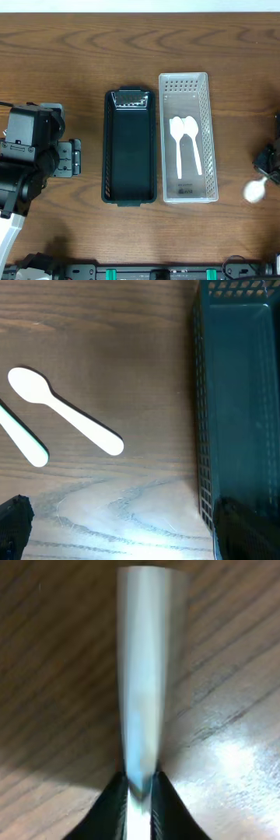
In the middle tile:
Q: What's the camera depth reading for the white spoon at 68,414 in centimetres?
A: about 30.2cm
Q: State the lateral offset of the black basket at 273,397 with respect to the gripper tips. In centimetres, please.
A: right 18.5cm
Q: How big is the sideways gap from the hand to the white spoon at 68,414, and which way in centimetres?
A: left 6.1cm
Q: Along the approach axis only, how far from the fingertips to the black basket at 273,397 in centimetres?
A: about 21.3cm
